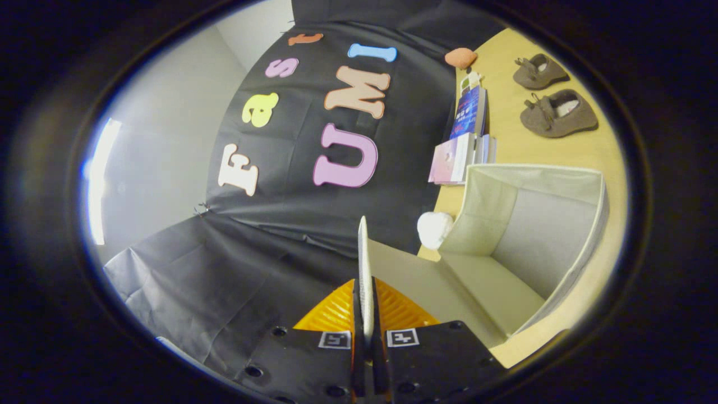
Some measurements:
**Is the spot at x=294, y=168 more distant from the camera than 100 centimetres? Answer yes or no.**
no

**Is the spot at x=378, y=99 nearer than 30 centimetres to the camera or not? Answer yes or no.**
no

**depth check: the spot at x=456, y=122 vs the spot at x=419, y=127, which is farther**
spot at x=419, y=127

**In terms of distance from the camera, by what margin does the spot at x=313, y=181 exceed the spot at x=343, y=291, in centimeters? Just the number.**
75.2

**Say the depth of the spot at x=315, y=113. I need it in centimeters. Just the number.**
77.2

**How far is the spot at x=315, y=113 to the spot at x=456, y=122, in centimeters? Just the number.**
65.0

